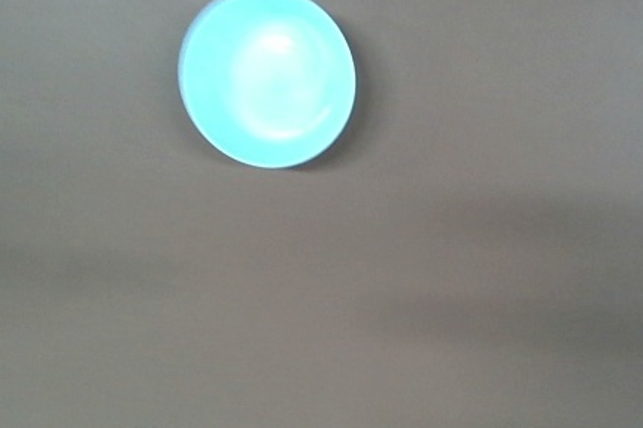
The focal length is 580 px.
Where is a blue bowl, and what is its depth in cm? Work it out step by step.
Pixel: (267, 69)
Opposite edges: (202, 11), (331, 140)
Size in pixels = √((331 − 202)² + (140 − 11)²) = 182 px
True size ≈ 12.4 cm
Depth = focal length × true size / size in pixels = 580 × 12.4 / 182 = 39.5 cm
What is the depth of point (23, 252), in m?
0.468
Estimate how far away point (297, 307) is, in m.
0.480
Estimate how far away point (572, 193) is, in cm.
45.1
